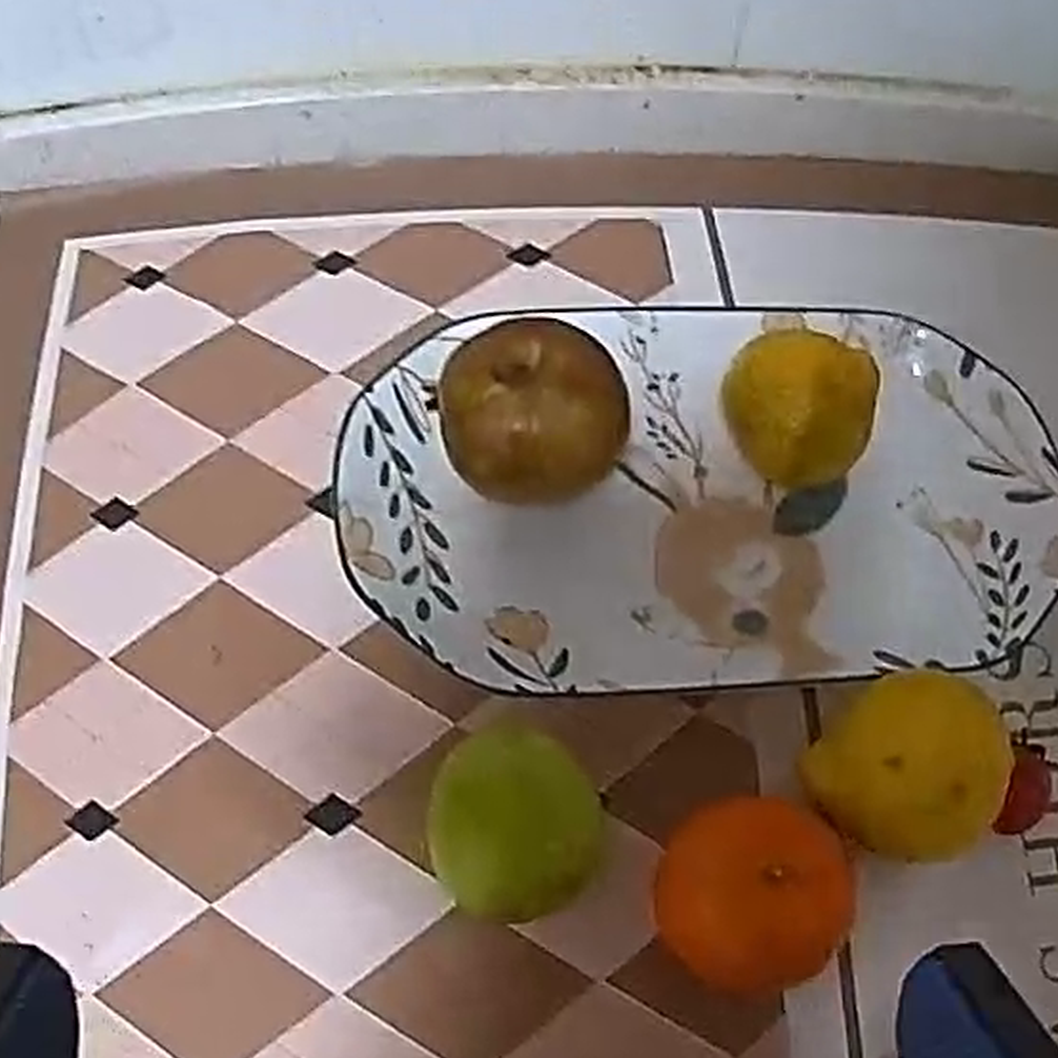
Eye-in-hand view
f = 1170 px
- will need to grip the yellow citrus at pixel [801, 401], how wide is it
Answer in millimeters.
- 56 mm.
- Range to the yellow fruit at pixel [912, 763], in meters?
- 0.34 m.
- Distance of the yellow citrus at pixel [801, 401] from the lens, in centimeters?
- 39 cm.
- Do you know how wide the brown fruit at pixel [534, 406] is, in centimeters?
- 6 cm.
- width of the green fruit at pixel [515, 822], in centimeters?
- 5 cm.
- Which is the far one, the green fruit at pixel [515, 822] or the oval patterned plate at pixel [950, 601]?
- The oval patterned plate.
